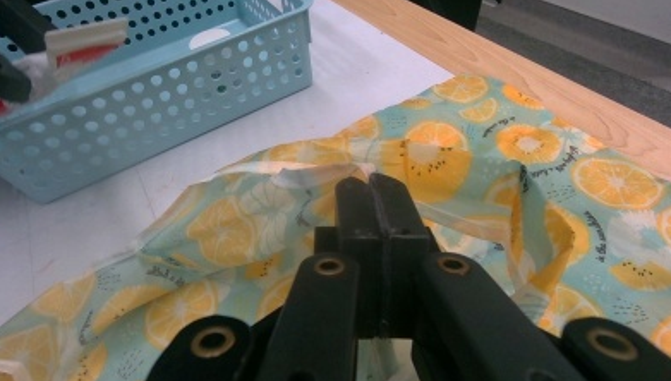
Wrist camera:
Question: Quick check: how far is the spot at pixel (615, 4) from the spot at pixel (603, 272)?
(A) 2.263 m (B) 1.541 m
Answer: (B) 1.541 m

Question: In terms of depth, which comes first from the camera: the spot at pixel (47, 141) or the spot at pixel (381, 55)?
(A) the spot at pixel (47, 141) (B) the spot at pixel (381, 55)
Answer: (A) the spot at pixel (47, 141)

Question: Based on this photo, what's the distance between the spot at pixel (522, 59) and the spot at pixel (47, 141)?
(A) 0.446 m (B) 0.279 m (C) 0.175 m (D) 0.109 m
Answer: (A) 0.446 m

